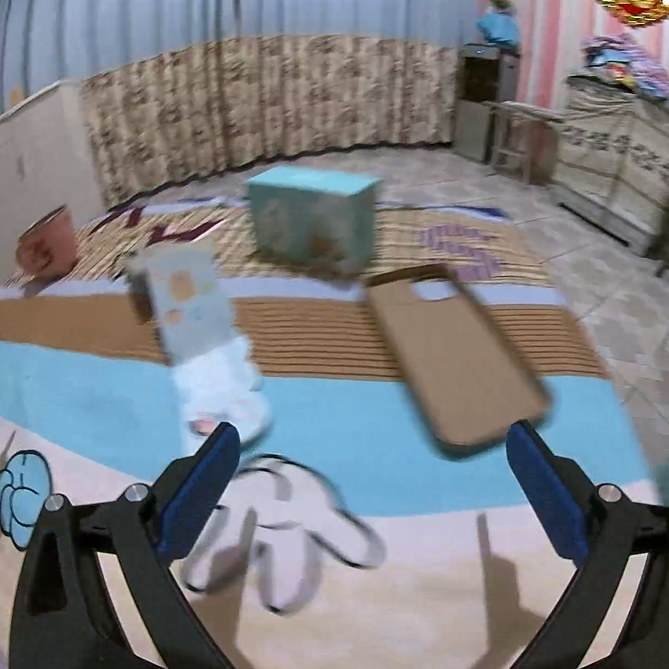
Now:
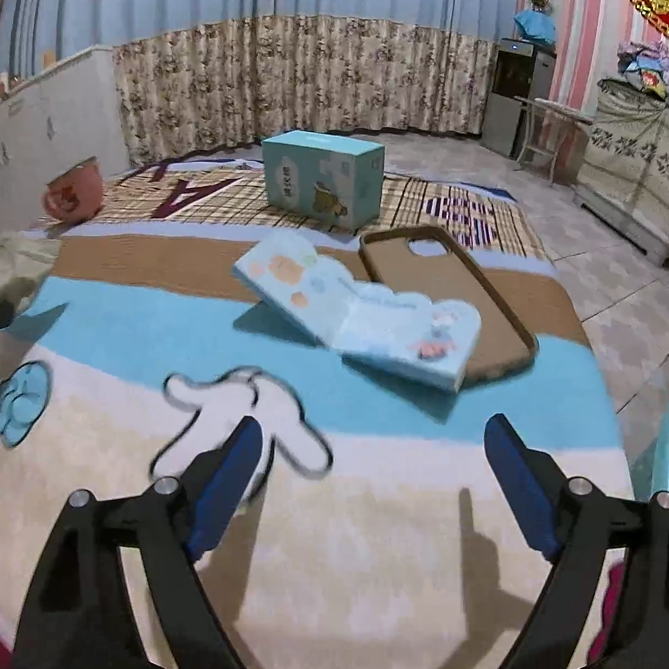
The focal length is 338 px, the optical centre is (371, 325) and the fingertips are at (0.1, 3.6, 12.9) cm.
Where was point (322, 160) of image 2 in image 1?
[313, 201]
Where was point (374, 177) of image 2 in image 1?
[368, 214]
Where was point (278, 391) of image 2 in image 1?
[307, 480]
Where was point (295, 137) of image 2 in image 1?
[279, 176]
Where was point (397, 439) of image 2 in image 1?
[437, 513]
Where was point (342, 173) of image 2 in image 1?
[336, 215]
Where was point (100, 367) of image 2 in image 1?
[98, 458]
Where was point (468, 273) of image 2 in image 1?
[477, 314]
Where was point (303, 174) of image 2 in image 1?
[293, 217]
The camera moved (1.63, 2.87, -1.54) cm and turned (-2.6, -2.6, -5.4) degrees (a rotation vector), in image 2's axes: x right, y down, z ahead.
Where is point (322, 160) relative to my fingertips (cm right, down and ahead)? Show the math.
Same point in image 1: (313, 201)
Lens distortion: too large to triangulate
Estimated depth ≈ 24.8 cm
Right of the camera ≈ -4.0 cm
Down from the camera ≈ -13.4 cm
From the fingertips = (right, down, depth) - fingertips = (-4.0, -13.4, 24.8) - (0.1, 3.6, 12.9) = (-4.1, -17.0, 11.9) cm
Is that point where the fingertips would close? no
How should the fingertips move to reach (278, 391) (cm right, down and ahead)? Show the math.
Same point in image 1: (307, 480)
Lens distortion: too large to triangulate
Estimated depth ≈ 16.3 cm
Right of the camera ≈ -4.7 cm
Down from the camera ≈ 3.3 cm
From the fingertips = (right, down, depth) - fingertips = (-4.7, 3.3, 16.3) - (0.1, 3.6, 12.9) = (-4.8, -0.3, 3.4) cm
Is that point where the fingertips would close? no
